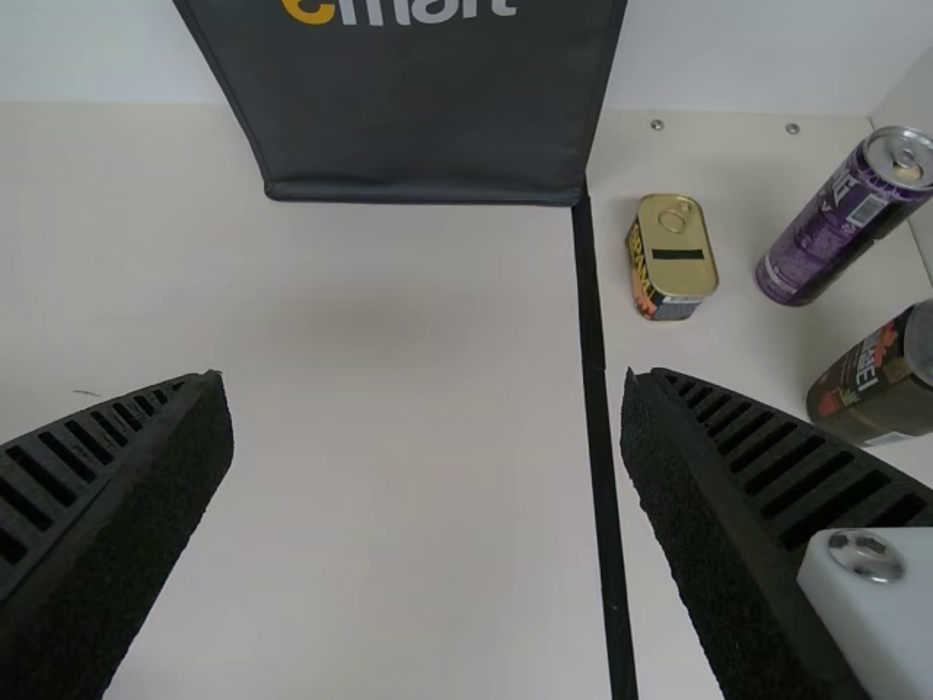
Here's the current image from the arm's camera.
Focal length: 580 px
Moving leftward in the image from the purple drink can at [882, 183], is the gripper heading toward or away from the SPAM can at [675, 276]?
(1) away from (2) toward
2
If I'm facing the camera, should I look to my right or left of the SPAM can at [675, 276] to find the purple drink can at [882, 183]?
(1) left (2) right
1
